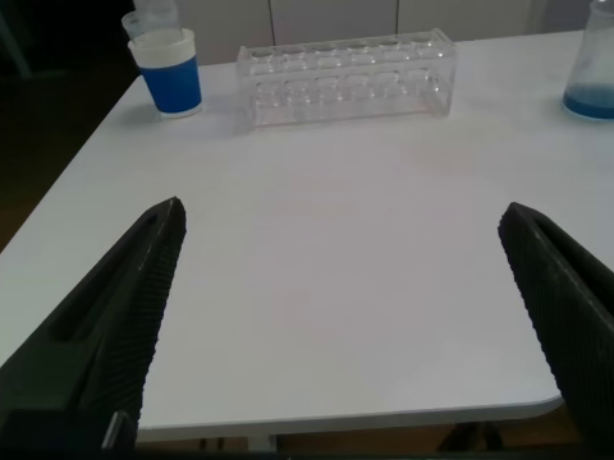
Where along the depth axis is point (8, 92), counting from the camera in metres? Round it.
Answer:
About 2.79 metres.
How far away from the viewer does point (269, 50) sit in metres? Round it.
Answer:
About 0.50 metres.
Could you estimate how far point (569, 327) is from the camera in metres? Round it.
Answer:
About 0.09 metres.
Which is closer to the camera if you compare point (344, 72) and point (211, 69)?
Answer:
Point (344, 72).
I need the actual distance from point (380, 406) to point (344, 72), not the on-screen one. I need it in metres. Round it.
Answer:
About 0.35 metres.
